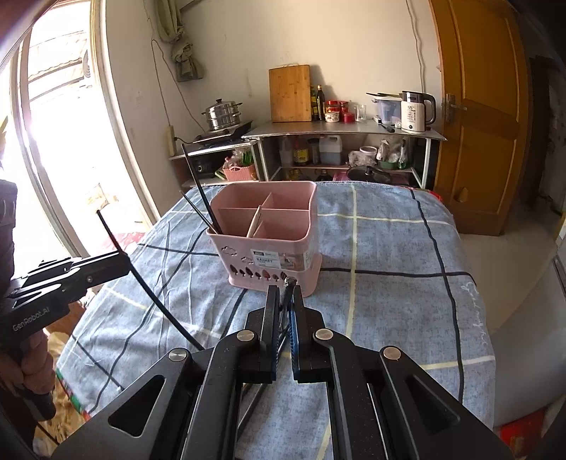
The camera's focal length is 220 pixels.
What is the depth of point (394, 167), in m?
1.32
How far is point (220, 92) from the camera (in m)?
1.46
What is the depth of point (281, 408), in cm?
19.3
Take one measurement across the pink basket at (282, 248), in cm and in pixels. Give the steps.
Physical span ≈ 17.0 cm
Edge pixels: (263, 182), (265, 291)
Span in the image = √((265 - 263)² + (291 - 182)²) = 109 px
